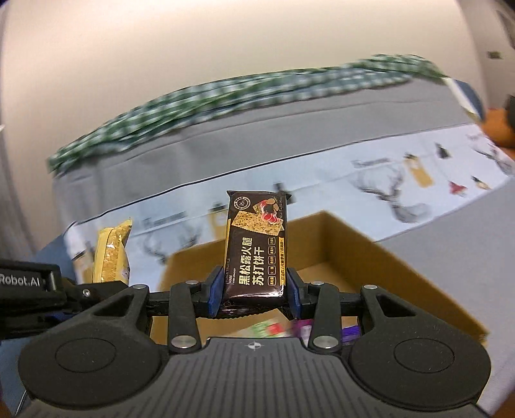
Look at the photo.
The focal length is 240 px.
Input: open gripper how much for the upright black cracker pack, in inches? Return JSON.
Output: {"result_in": 1.4}
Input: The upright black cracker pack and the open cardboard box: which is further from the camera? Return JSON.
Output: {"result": "open cardboard box"}
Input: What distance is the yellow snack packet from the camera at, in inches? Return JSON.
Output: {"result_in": 5.8}
